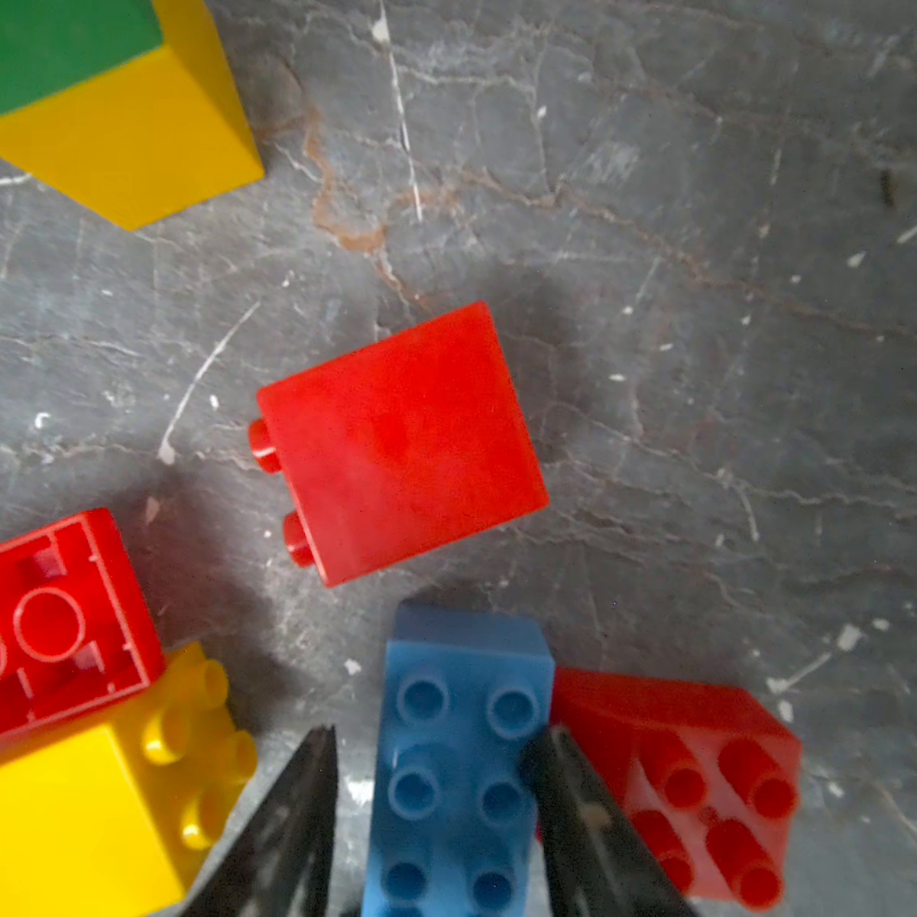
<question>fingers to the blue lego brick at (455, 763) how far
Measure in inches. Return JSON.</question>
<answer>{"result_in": 0.1}</answer>
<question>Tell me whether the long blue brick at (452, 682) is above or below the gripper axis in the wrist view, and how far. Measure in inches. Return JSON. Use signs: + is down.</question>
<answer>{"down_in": -0.5}</answer>
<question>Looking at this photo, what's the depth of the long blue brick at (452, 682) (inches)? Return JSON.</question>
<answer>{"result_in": 3.7}</answer>
